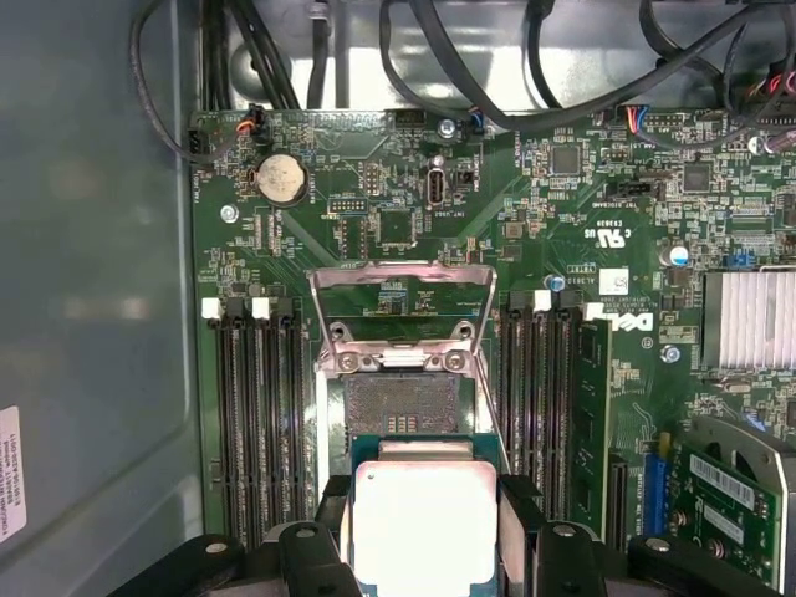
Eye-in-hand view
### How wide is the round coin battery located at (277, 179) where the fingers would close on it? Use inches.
Approx. 0.9 inches.

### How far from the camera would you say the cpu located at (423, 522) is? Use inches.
Approx. 5.7 inches.

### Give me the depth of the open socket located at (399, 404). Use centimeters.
Approx. 21.8 centimeters.

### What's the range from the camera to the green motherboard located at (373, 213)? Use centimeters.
Approx. 21.8 centimeters.

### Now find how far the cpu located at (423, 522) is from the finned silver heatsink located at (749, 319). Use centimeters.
Approx. 17.1 centimeters.

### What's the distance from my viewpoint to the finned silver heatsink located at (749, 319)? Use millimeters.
Approx. 212 millimeters.

